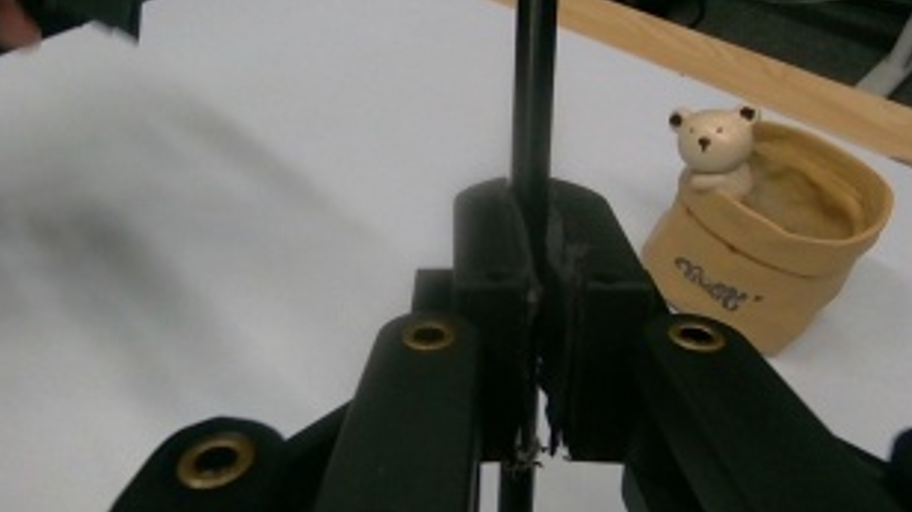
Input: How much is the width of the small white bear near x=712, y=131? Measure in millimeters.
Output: 26 mm
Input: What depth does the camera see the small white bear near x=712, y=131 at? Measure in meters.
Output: 0.246 m
